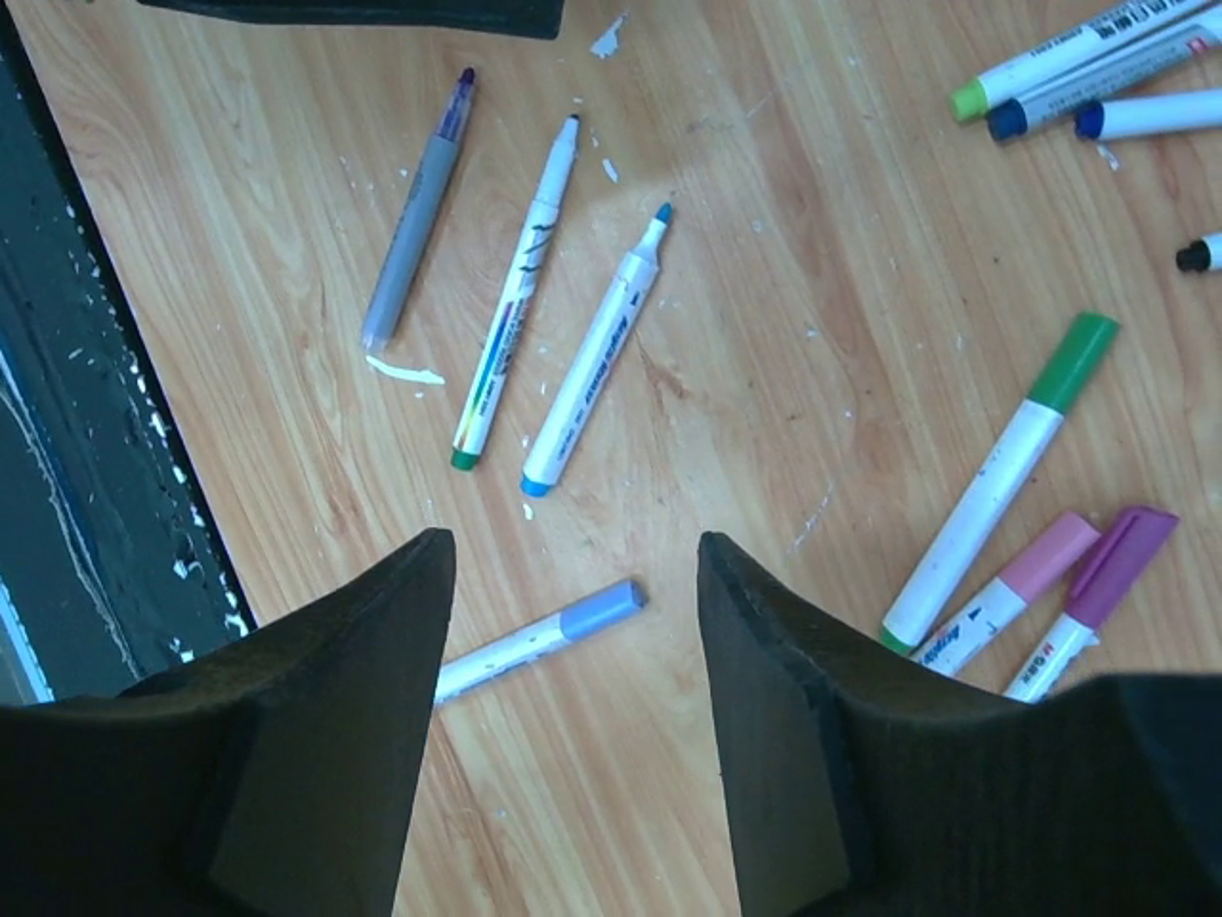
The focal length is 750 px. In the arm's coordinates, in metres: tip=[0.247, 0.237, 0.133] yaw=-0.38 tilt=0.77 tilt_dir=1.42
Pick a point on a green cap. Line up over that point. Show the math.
Green cap: at (1072, 367)
Going straight down, the gripper lands at: (661, 469)
Gap right in the picture ≈ 0.126 m
Gap up in the picture ≈ 0.036 m
Picture right, in the arm's axes = (cos(yaw), sin(yaw)) = (cos(-0.38), sin(-0.38)) = (0.929, -0.371)
Picture up, in the arm's axes = (-sin(yaw), cos(yaw)) = (0.371, 0.929)
Move = gap right × picture right + gap up × picture up = 0.126 × (0.929, -0.371) + 0.036 × (0.371, 0.929) = (0.130, -0.013) m
Goal = tip + move = (0.247, 0.237) + (0.130, -0.013) = (0.377, 0.224) m
Distance to move = √(0.130² + (-0.013)²) = 0.131 m
Lined up before the move (within 0.02 m)? 0.131 ≥ 0.02, so no
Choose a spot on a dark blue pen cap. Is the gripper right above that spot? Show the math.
Dark blue pen cap: at (1007, 119)
Going straight down, the gripper lands at: (661, 469)
Gap right in the picture ≈ 0.104 m
Gap up in the picture ≈ 0.108 m
Picture right, in the arm's axes = (cos(yaw), sin(yaw)) = (cos(-0.38), sin(-0.38)) = (0.929, -0.371)
Picture up, in the arm's axes = (-sin(yaw), cos(yaw)) = (0.371, 0.929)
Move = gap right × picture right + gap up × picture up = 0.104 × (0.929, -0.371) + 0.108 × (0.371, 0.929) = (0.137, 0.062) m
Goal = tip + move = (0.247, 0.237) + (0.137, 0.062) = (0.384, 0.299) m
Distance to move = √(0.137² + 0.062²) = 0.150 m
Lined up (within 0.02 m)? 0.150 ≥ 0.02, so no
